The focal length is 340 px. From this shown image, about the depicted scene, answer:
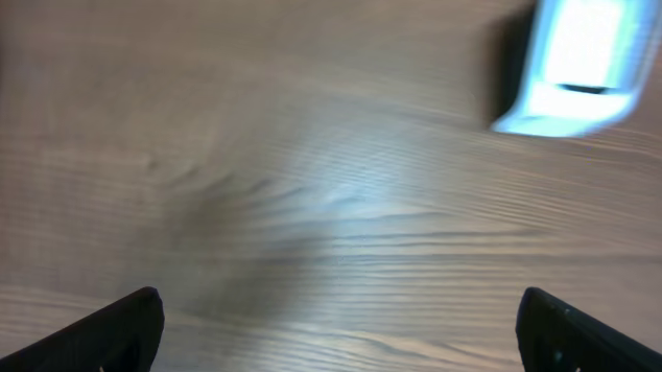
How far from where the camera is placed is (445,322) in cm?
31.9

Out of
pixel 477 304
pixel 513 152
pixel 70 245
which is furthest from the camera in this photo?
pixel 513 152

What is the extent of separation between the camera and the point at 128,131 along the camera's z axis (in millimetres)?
296

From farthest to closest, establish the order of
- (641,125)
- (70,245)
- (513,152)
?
1. (641,125)
2. (513,152)
3. (70,245)

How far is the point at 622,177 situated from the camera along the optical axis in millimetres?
363

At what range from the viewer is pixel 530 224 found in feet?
1.122

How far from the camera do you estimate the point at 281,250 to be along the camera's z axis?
30.4cm

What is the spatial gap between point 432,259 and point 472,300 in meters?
0.056

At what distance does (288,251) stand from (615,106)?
31.8 cm

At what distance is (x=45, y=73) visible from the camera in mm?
291

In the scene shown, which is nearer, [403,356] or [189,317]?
[189,317]

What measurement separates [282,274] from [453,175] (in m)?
0.190

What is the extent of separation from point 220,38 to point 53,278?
25.0 cm

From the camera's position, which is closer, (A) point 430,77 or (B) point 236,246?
(B) point 236,246

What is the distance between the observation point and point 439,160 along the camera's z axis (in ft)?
1.096

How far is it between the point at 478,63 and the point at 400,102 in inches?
3.89

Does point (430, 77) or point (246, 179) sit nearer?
point (246, 179)

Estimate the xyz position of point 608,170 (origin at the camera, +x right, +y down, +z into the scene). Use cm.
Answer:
(30.0, -1.6, 36.1)

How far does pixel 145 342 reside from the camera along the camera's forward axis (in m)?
0.088

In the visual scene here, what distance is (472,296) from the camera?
326mm

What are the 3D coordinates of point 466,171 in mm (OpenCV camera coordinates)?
(135, -14, 337)

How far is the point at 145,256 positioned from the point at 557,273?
39.3 cm

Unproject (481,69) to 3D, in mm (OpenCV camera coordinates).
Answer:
(157, -121, 350)
